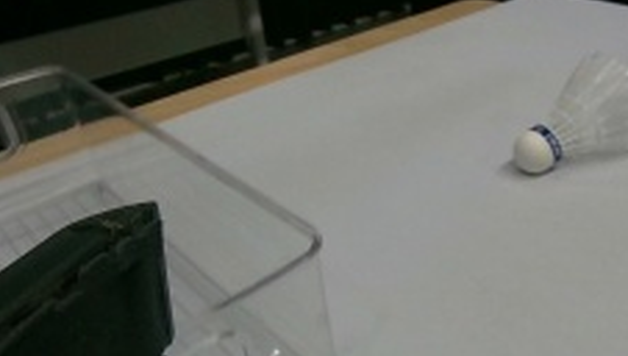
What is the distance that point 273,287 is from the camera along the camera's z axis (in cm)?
17.6

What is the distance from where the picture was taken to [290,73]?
21.81 inches

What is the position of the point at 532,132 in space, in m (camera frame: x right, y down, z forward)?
(0.130, -0.027, 0.345)

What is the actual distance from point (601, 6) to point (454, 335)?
0.515 metres

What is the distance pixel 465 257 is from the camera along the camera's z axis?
0.291 meters

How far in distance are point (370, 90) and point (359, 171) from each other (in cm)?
13.1

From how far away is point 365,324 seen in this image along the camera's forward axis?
10.27 inches

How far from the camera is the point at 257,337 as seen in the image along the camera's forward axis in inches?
7.11

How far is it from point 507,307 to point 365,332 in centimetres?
6.4

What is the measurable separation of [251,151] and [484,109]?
17.1 centimetres

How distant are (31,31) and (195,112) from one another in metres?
1.398

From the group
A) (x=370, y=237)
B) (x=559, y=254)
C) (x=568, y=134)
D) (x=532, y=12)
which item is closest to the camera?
(x=559, y=254)

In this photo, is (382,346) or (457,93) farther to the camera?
(457,93)

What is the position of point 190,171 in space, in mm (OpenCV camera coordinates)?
(-49, -2, 257)

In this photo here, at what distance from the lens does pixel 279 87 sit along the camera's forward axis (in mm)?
520

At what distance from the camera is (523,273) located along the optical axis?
0.274 metres

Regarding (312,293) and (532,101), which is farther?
(532,101)

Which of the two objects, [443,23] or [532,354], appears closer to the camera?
[532,354]

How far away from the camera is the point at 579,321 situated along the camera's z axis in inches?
9.54

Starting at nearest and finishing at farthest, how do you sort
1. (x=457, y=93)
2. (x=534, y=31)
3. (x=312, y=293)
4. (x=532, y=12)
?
(x=312, y=293)
(x=457, y=93)
(x=534, y=31)
(x=532, y=12)

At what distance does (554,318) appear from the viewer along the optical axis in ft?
0.809

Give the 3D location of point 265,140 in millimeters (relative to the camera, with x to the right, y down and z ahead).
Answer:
(-32, -26, 434)

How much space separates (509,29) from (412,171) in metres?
0.292
